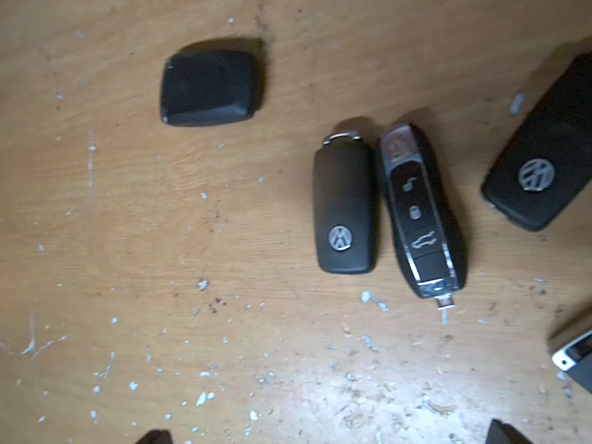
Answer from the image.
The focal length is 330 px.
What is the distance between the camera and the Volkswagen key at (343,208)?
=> The depth is 6.7 inches.
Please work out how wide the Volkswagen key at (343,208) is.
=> About 1.3 inches.
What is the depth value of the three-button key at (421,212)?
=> Maybe 6.0 inches.
